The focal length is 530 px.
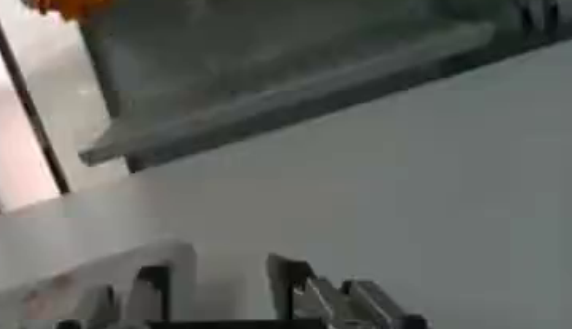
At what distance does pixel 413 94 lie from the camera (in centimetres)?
56.6

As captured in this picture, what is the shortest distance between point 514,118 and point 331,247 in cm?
19.8

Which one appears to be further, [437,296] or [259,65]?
[259,65]

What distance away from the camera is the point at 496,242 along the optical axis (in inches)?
10.90

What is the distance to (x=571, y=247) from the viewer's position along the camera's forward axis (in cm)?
25.7

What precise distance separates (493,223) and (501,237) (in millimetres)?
16

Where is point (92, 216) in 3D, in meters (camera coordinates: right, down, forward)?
(-0.190, 0.052, 0.498)

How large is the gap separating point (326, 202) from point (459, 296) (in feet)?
0.47

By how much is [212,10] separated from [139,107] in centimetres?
32.7

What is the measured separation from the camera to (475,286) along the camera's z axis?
0.815 ft

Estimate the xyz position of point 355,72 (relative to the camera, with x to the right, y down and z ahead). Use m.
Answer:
(0.133, -0.184, 1.080)

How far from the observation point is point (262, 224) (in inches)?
14.63

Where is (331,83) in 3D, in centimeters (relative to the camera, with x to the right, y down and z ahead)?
(8.7, -16.3, 108.5)

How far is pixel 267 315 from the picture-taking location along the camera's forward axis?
267 millimetres

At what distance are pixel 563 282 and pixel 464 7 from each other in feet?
3.75

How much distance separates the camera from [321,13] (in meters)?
1.42

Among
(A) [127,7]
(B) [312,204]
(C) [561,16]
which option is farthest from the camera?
(A) [127,7]

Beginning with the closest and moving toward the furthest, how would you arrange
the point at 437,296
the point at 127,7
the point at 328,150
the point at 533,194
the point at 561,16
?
1. the point at 437,296
2. the point at 533,194
3. the point at 328,150
4. the point at 561,16
5. the point at 127,7

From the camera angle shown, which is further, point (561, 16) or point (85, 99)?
point (85, 99)

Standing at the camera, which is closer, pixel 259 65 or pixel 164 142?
pixel 164 142

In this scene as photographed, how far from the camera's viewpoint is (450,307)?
240 millimetres

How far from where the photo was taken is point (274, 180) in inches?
17.69
